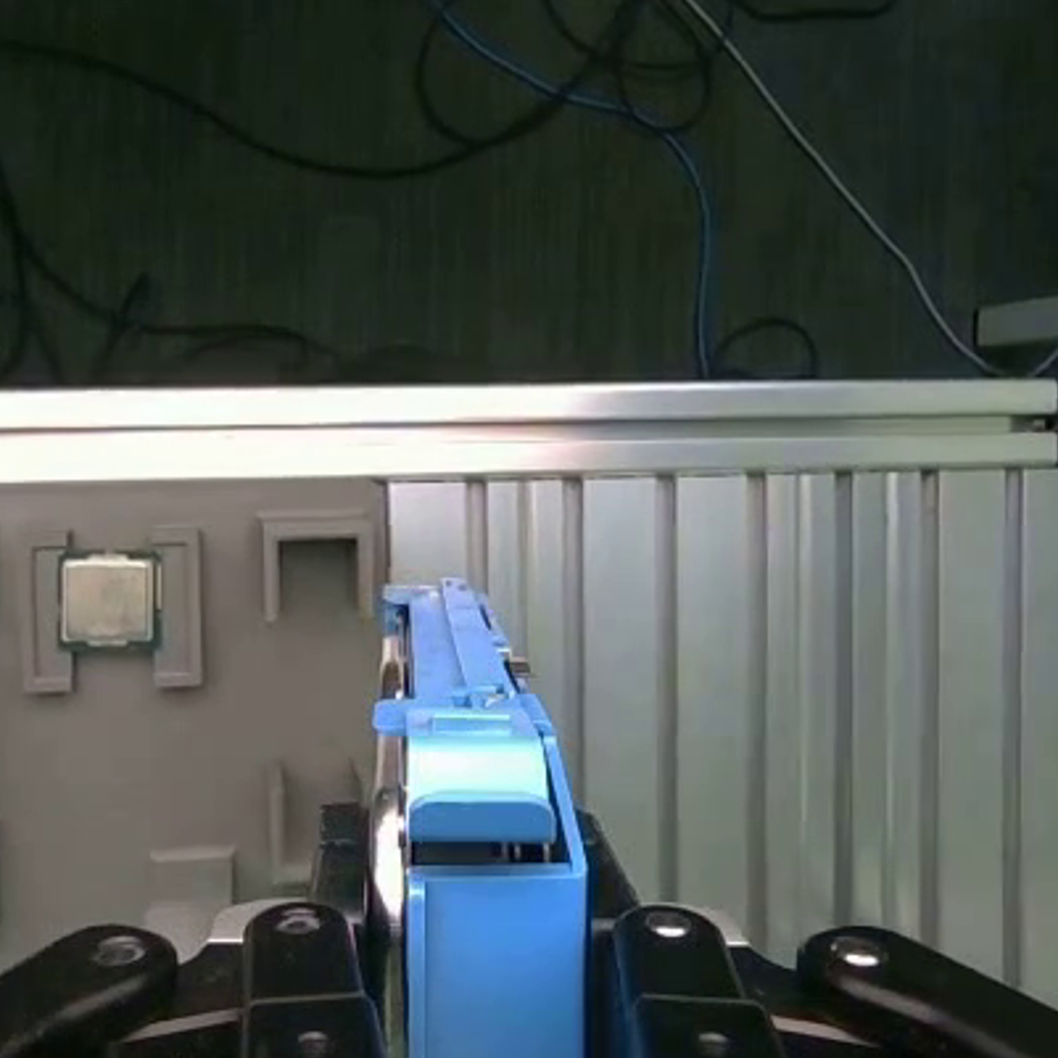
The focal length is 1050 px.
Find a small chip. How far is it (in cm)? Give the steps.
Location: (106, 592)
Edge pixels: (62, 601), (156, 601)
Apparent span = 156 - 62 = 94 px
Real span ≈ 3.4 cm
Depth = focal length * real span / apparent span = 1050 * 3.4 / 94 = 38.0 cm
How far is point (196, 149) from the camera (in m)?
1.226
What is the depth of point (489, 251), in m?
1.279
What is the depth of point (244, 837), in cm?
40.0
